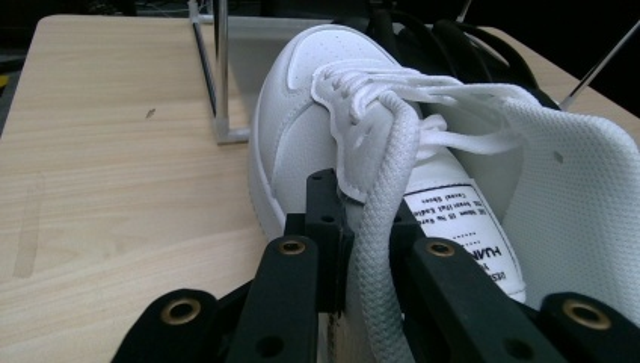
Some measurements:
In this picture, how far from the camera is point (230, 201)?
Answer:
26.4 cm
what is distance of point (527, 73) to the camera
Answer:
43.5 cm
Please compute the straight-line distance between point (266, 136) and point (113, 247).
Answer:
14.1 cm
